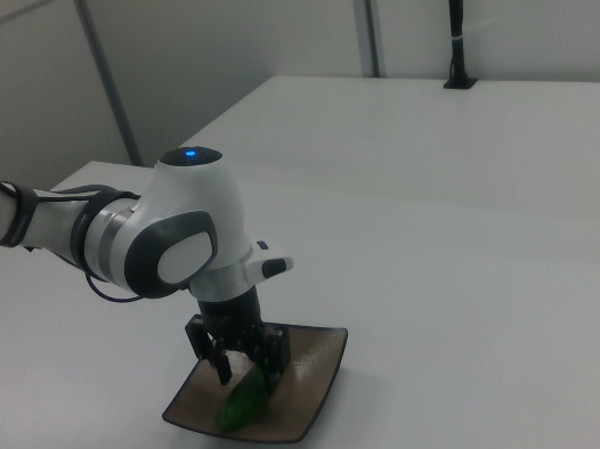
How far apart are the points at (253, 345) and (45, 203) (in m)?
0.313
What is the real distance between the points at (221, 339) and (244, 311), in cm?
6.6
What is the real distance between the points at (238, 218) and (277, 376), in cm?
24.6
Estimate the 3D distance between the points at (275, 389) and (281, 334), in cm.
9.7
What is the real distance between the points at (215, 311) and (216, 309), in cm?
0.5
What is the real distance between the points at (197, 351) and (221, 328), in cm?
10.1
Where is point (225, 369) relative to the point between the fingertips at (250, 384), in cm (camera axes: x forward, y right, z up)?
-0.1, -3.4, 2.0
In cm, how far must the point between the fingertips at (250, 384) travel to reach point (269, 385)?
4.3
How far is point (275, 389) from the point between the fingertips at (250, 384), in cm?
4.4
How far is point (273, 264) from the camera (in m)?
0.838
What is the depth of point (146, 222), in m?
0.709
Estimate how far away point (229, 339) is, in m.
0.894
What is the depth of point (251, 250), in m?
0.836
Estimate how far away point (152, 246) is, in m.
0.701
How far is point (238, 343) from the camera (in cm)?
88.0
